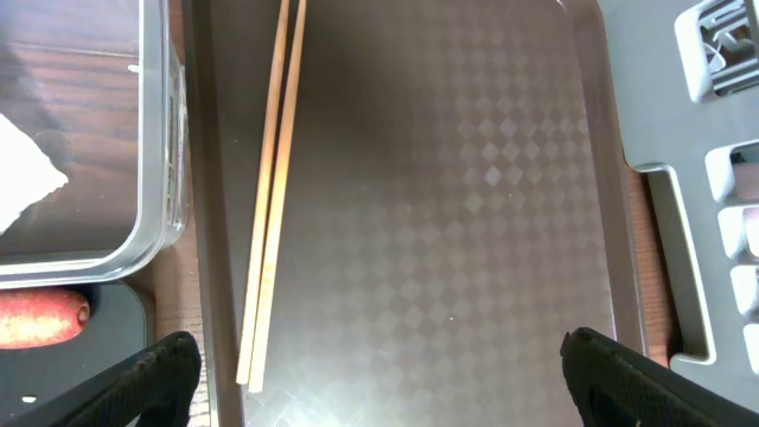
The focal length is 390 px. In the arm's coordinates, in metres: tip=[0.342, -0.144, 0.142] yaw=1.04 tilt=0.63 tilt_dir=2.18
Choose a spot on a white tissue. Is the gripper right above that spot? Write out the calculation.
White tissue: at (32, 178)
Going straight down, the gripper lands at: (309, 293)
Error right in the image ≈ -0.140 m
Error up in the image ≈ 0.059 m
Image right, in the arm's axes = (cos(yaw), sin(yaw)) = (cos(1.04), sin(1.04)) = (0.506, 0.862)
Image up, in the arm's axes = (-sin(yaw), cos(yaw)) = (-0.862, 0.506)
Move = error right * image right + error up * image up = -0.140 * (0.506, 0.862) + 0.059 * (-0.862, 0.506) = (-0.122, -0.091) m
Target = tip + move = (0.342, -0.144) + (-0.122, -0.091) = (0.220, -0.235) m
Distance to move = sqrt((-0.122)^2 + (-0.091)^2) = 0.152 m
Lined up (within 0.02 m)? 0.152 >= 0.02, so no
